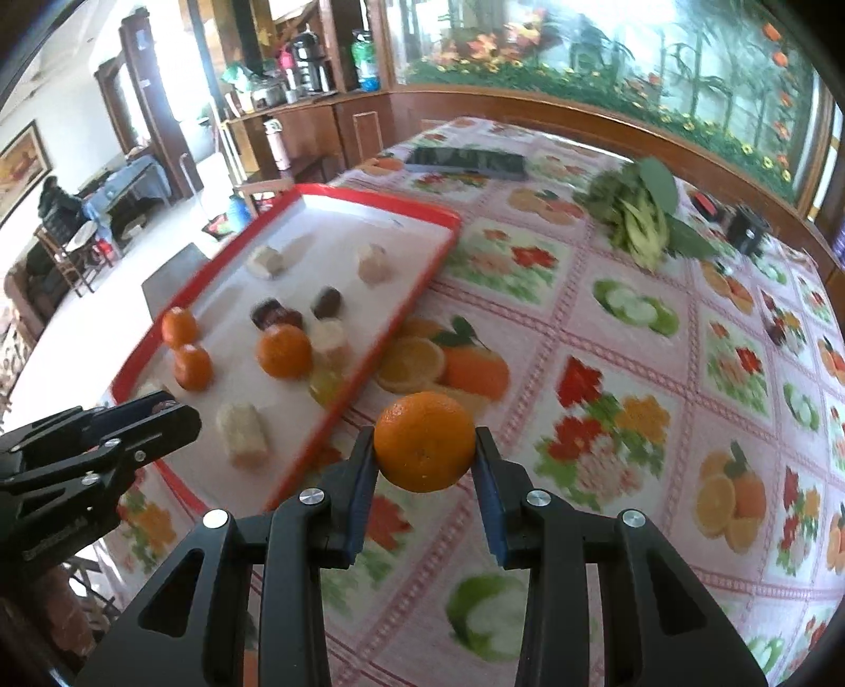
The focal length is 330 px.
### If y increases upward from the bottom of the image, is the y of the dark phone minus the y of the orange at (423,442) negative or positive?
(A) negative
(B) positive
B

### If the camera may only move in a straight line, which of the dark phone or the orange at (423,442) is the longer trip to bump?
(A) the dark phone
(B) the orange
A

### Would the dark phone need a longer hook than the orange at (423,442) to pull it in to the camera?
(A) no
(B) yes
B

